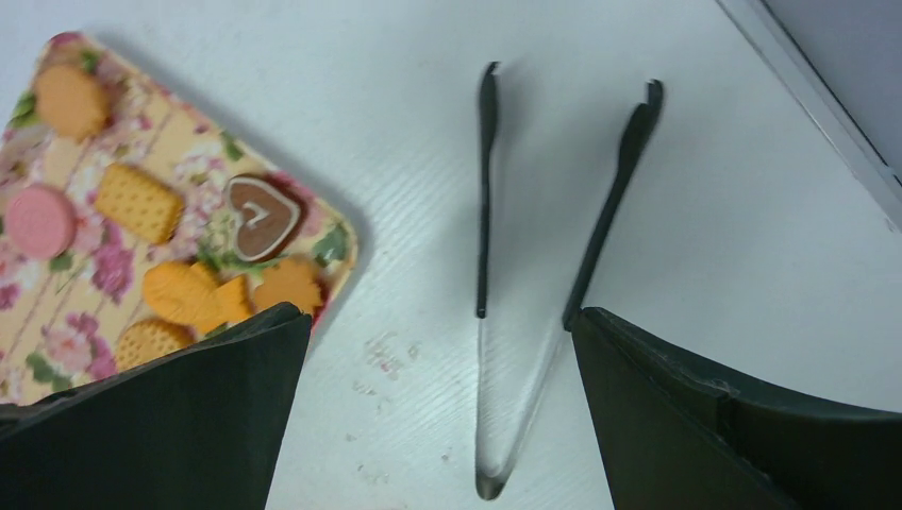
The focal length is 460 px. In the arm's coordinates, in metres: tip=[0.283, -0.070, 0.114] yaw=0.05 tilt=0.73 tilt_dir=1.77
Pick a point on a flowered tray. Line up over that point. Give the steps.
Flowered tray: at (70, 296)
Going straight down, the gripper lands at: (468, 256)
Gap right in the picture: about -0.252 m
Gap up in the picture: about -0.030 m
Picture right, in the arm's axes = (cos(yaw), sin(yaw)) = (cos(0.05), sin(0.05)) = (0.999, 0.050)
Picture up, in the arm's axes = (-sin(yaw), cos(yaw)) = (-0.050, 0.999)
Move = gap right * picture right + gap up * picture up = -0.252 * (0.999, 0.050) + (-0.030) * (-0.050, 0.999) = (-0.250, -0.043) m
Goal = tip + move = (0.283, -0.070) + (-0.250, -0.043) = (0.033, -0.113) m
Distance to move = sqrt((-0.250)^2 + (-0.043)^2) = 0.254 m
Lined up before the move (within 0.02 m)? 0.254 >= 0.02, so no
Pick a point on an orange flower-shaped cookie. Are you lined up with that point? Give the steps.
Orange flower-shaped cookie: at (289, 284)
Going straight down, the gripper lands at: (468, 256)
Gap right in the picture: about -0.098 m
Gap up in the picture: about -0.015 m
Picture right, in the arm's axes = (cos(yaw), sin(yaw)) = (cos(0.05), sin(0.05)) = (0.999, 0.050)
Picture up, in the arm's axes = (-sin(yaw), cos(yaw)) = (-0.050, 0.999)
Move = gap right * picture right + gap up * picture up = -0.098 * (0.999, 0.050) + (-0.015) * (-0.050, 0.999) = (-0.097, -0.020) m
Goal = tip + move = (0.283, -0.070) + (-0.097, -0.020) = (0.186, -0.090) m
Distance to move = sqrt((-0.097)^2 + (-0.020)^2) = 0.099 m
Lined up (within 0.02 m)? 0.099 >= 0.02, so no
